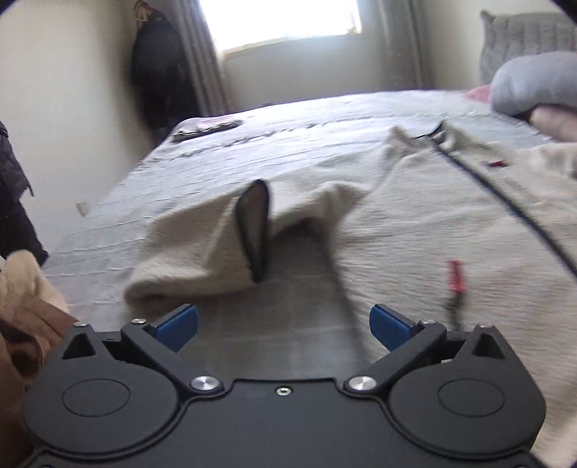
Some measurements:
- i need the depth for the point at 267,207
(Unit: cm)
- 22.5 centimeters
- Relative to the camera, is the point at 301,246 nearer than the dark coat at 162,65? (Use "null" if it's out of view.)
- Yes
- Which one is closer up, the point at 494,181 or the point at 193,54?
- The point at 494,181
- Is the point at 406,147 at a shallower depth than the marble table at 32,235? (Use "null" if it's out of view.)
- null
